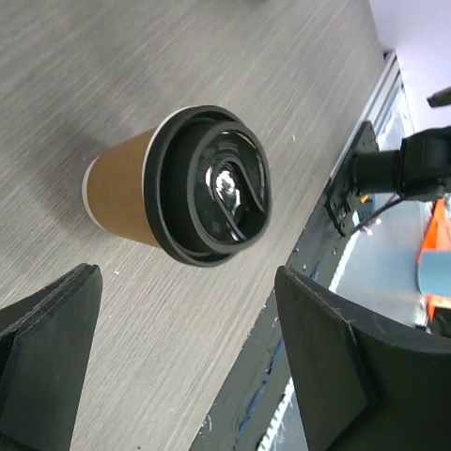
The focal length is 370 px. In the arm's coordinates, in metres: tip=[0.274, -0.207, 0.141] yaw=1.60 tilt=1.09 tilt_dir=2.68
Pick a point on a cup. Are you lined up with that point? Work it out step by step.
Cup: at (182, 188)
Spot straight below the gripper: (55, 257)
Error right in the image ≈ 0.014 m
Error up in the image ≈ 0.037 m
Image right, in the arm's axes = (cos(yaw), sin(yaw)) = (cos(1.60), sin(1.60)) = (-0.029, 1.000)
Image up, in the arm's axes = (-sin(yaw), cos(yaw)) = (-1.000, -0.029)
Move = error right × image right + error up × image up = 0.014 × (-0.029, 1.000) + 0.037 × (-1.000, -0.029) = (-0.037, 0.013) m
Target = tip + move = (0.274, -0.207) + (-0.037, 0.013) = (0.237, -0.194) m
Length of the move = √((-0.037)² + 0.013²) = 0.039 m
Lined up (within 0.02 m)? 0.039 ≥ 0.02, so no
